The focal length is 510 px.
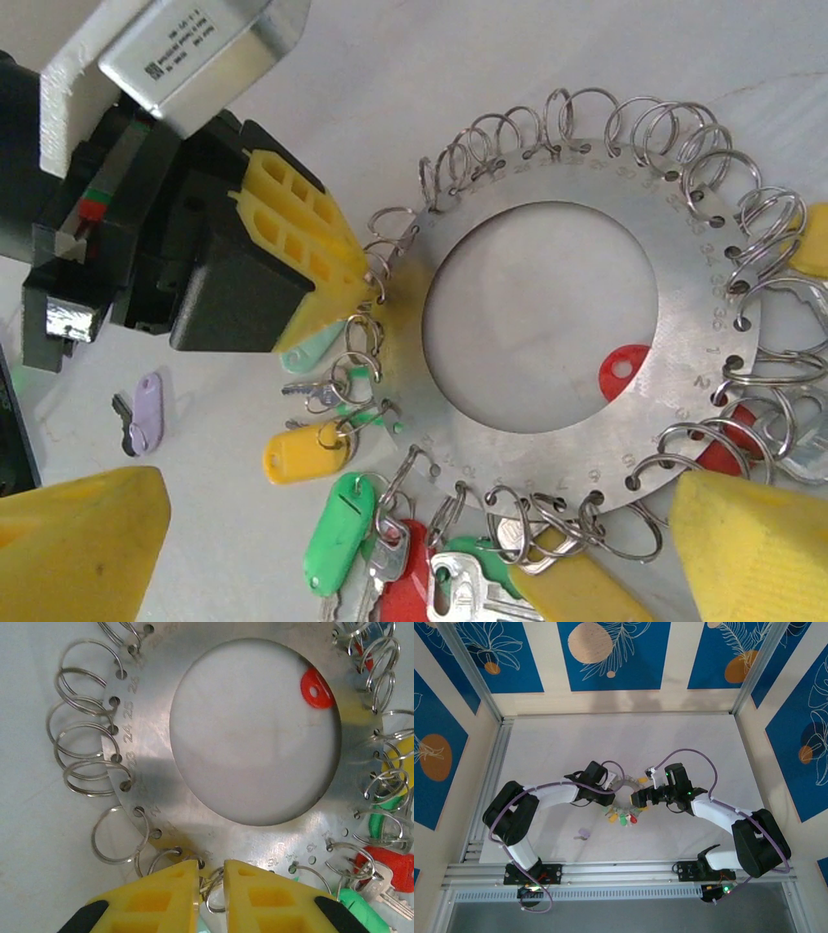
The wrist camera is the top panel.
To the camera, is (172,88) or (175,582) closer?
(172,88)

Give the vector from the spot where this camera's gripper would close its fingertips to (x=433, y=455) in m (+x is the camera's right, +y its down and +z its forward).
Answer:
(0.007, 0.020, 0.094)

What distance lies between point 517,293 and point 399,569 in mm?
109

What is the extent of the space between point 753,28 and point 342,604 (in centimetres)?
25.5

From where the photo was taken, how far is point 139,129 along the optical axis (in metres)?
0.135

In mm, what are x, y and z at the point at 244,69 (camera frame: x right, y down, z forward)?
(-37, -53, 111)

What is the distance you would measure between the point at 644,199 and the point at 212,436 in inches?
8.84

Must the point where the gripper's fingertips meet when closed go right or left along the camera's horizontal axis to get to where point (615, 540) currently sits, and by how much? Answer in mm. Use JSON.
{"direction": "right", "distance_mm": 59}

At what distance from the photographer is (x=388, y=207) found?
0.240 metres

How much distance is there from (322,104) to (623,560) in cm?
26.8

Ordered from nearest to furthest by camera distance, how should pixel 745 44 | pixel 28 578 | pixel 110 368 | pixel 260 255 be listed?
pixel 28 578
pixel 260 255
pixel 745 44
pixel 110 368

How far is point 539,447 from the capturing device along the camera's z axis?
0.170 m

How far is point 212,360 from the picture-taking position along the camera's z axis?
276 millimetres

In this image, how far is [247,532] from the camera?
227 mm

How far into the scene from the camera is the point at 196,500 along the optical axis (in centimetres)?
25.0

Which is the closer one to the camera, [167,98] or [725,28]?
[167,98]

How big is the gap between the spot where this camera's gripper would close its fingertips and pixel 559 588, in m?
0.086

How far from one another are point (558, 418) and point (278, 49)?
0.443ft

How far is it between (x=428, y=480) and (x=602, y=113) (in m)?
0.154

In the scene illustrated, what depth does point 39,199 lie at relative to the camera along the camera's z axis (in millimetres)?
136

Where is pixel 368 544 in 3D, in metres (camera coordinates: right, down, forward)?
(-0.016, 0.088, 0.191)

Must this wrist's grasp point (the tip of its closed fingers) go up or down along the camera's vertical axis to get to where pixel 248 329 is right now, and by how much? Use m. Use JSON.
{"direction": "up", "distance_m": 0.027}

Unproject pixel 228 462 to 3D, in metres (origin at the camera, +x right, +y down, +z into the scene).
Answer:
(-0.089, 0.073, 0.247)

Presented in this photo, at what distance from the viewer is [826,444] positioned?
131mm

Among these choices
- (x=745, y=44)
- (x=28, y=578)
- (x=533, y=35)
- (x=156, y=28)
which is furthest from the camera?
(x=533, y=35)

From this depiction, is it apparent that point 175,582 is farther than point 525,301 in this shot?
Yes

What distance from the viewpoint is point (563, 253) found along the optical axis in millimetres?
187
